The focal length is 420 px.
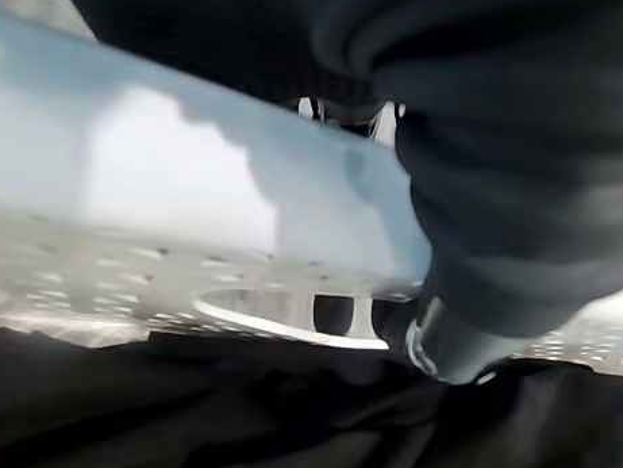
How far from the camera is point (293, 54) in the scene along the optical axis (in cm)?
8.2

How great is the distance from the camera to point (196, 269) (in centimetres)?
9.1

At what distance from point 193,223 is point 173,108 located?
0.060 feet

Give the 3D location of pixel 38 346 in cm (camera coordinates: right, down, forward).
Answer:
(-10.5, 4.4, 16.2)

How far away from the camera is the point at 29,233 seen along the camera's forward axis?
7.2 centimetres

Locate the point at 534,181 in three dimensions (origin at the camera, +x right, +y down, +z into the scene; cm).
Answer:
(2.8, -0.6, 5.4)

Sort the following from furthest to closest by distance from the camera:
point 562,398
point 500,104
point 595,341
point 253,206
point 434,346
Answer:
point 562,398 → point 595,341 → point 434,346 → point 253,206 → point 500,104

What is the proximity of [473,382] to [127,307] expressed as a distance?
0.138 meters

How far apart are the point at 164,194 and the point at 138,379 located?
0.119 meters

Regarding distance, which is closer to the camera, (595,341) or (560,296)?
(560,296)

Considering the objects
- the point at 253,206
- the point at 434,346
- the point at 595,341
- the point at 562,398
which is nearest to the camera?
the point at 253,206

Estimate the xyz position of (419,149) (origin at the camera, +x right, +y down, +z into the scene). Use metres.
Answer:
(0.016, -0.012, 0.063)

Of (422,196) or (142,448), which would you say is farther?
(142,448)

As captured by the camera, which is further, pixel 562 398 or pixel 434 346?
pixel 562 398

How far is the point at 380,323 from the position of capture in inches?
4.22

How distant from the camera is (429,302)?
0.291 feet

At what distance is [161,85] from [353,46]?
3.1 cm

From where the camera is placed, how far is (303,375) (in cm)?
17.0

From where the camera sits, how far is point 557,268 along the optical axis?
6.2 centimetres

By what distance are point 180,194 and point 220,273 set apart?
0.028m

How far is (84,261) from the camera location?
3.48 inches

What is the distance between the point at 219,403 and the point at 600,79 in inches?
6.11

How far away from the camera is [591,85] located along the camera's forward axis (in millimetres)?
45
